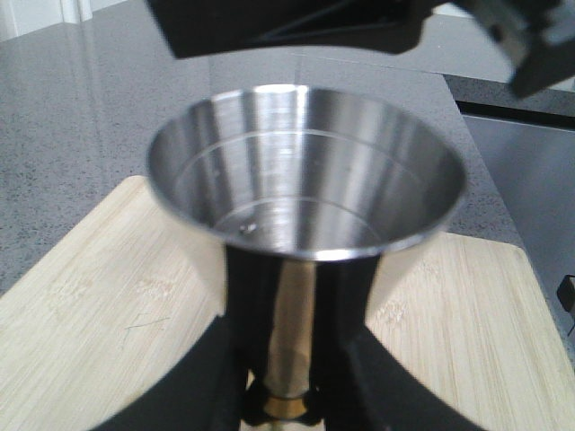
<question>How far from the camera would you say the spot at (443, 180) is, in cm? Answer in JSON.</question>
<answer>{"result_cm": 7.2}</answer>
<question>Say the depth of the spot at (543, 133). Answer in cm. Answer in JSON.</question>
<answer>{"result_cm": 74.1}</answer>
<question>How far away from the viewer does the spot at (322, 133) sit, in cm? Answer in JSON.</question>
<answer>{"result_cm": 8.6}</answer>
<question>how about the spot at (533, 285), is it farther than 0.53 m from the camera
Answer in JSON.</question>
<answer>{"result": false}</answer>
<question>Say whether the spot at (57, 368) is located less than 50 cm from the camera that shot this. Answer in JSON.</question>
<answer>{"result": true}</answer>
